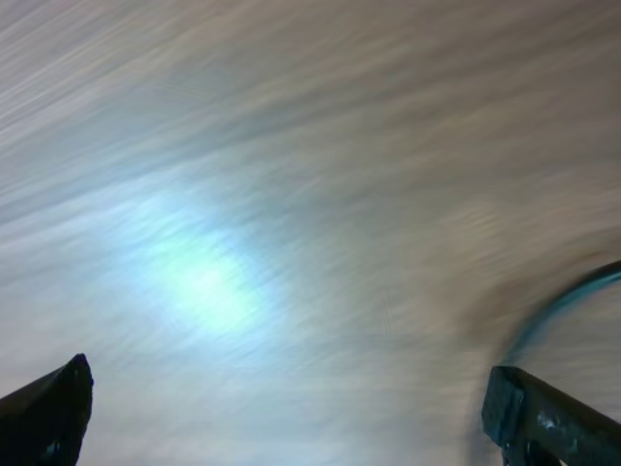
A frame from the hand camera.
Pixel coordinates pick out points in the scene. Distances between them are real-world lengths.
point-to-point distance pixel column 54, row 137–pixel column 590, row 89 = 28 centimeters
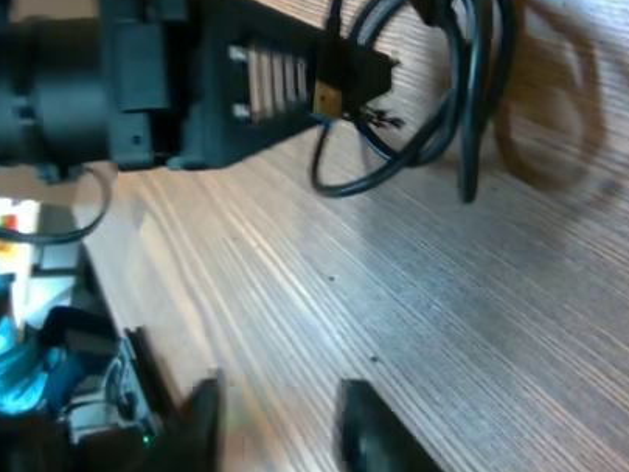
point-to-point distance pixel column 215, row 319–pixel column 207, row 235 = 7 centimeters
